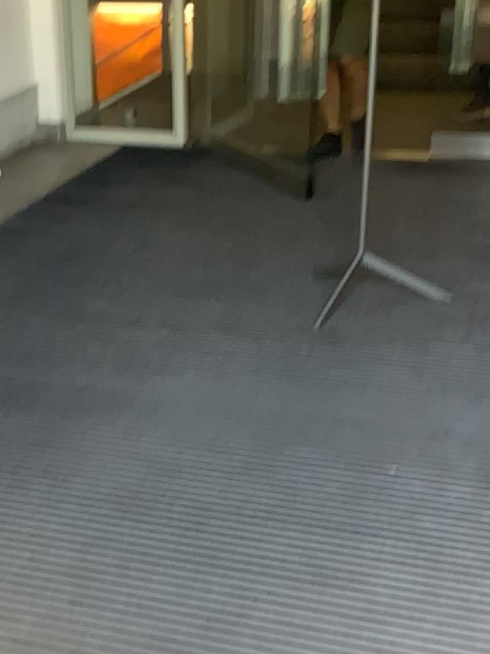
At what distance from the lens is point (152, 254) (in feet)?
14.5

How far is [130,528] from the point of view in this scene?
268cm

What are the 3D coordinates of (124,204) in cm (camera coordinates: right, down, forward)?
(-51, -52, 498)

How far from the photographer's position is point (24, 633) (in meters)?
2.29

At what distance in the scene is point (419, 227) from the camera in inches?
185

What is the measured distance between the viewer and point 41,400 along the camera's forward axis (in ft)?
10.8

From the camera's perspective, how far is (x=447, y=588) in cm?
248

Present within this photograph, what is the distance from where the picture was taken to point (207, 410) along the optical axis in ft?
10.6

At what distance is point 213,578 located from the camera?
8.20 feet

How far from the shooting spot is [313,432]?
3119mm
